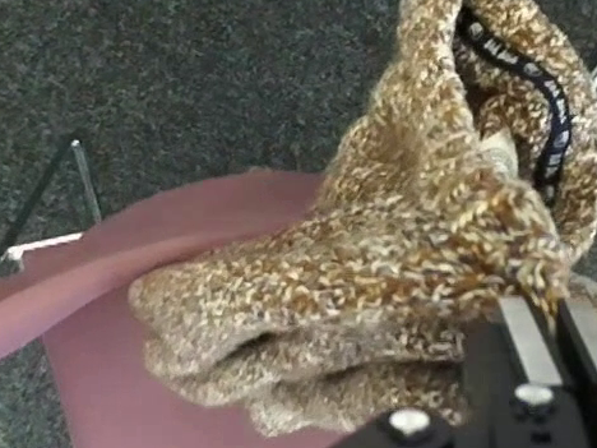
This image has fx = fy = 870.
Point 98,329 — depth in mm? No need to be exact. 925 millimetres
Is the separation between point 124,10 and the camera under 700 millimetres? No
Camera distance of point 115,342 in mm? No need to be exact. 928 millimetres
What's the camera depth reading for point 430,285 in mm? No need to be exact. 169 millimetres
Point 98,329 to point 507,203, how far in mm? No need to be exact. 808 millimetres
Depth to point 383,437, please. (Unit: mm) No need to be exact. 114 millimetres
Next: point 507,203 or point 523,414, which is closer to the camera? Point 523,414
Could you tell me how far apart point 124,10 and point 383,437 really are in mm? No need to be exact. 1230 millimetres
